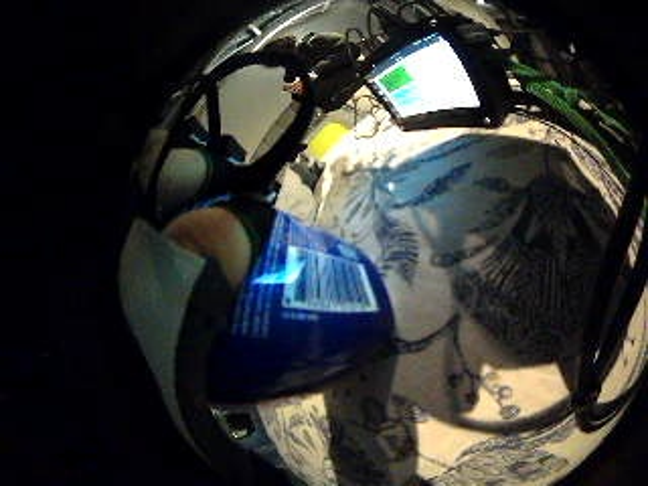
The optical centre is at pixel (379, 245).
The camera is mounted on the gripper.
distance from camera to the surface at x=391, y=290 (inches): 4
